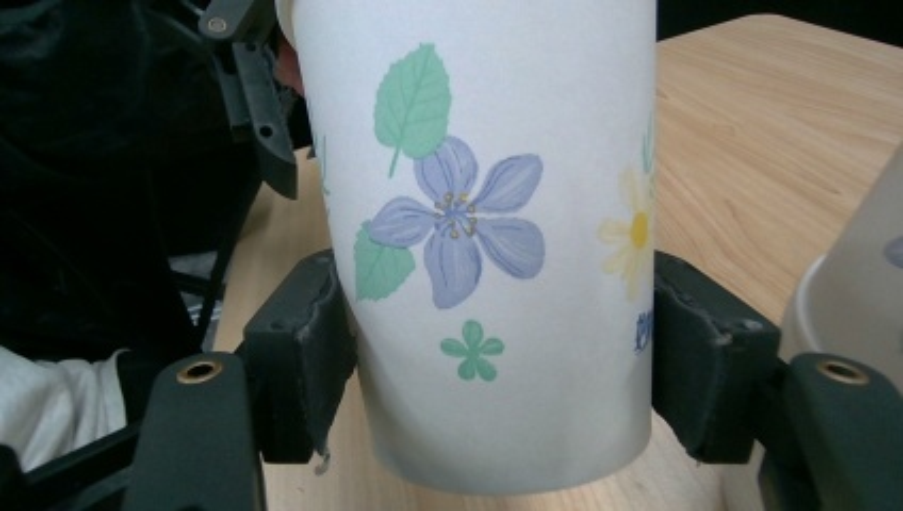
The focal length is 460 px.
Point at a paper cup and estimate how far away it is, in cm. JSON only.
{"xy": [480, 99], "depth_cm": 6.1}
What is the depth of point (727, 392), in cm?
6.7
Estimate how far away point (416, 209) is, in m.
0.066
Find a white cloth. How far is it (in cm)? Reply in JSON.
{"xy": [60, 397], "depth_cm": 26.9}
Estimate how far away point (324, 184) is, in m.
0.077
